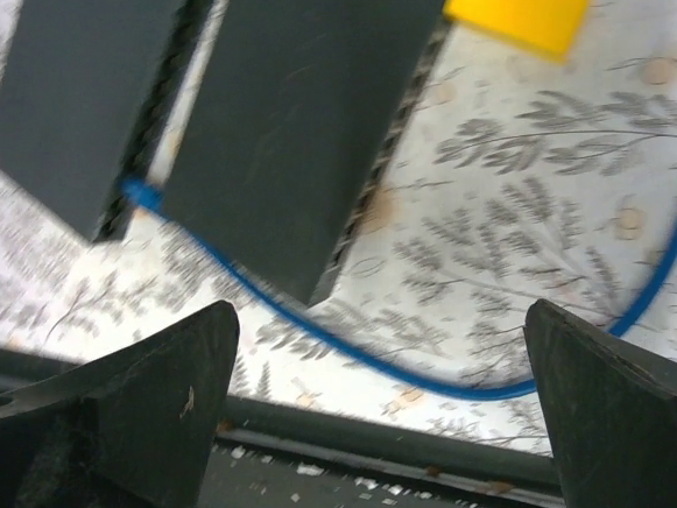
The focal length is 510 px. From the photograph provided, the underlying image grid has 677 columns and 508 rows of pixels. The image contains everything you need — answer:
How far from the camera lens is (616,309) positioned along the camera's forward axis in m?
0.208

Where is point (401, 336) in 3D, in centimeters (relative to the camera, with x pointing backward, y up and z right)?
(-25.3, -4.1, 3.2)

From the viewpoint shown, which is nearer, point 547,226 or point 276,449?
point 547,226

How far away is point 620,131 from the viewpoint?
198mm

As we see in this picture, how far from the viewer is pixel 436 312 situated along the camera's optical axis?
243mm

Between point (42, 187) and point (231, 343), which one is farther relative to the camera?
point (42, 187)

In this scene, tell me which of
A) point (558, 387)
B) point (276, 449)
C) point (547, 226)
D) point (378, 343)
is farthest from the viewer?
point (276, 449)

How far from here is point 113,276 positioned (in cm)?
32.9

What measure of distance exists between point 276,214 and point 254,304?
67 millimetres

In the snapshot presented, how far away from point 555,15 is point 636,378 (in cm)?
15.0

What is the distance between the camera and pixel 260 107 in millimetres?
238

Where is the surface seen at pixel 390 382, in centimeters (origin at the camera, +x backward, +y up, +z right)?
(-25.9, -6.6, 2.8)

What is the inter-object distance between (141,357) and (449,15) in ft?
0.569

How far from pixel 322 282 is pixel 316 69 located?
9.7 cm

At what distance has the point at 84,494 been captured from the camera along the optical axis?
79 millimetres

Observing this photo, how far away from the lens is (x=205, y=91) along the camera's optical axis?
0.250m

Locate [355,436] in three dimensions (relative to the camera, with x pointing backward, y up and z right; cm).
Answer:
(-27.6, -10.0, 1.0)

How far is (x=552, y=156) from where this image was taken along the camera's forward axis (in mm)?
210

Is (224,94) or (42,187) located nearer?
(224,94)

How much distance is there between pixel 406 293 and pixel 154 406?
164mm

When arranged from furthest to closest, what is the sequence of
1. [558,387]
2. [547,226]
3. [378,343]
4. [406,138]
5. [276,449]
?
[276,449]
[378,343]
[406,138]
[547,226]
[558,387]

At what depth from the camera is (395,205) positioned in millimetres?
244
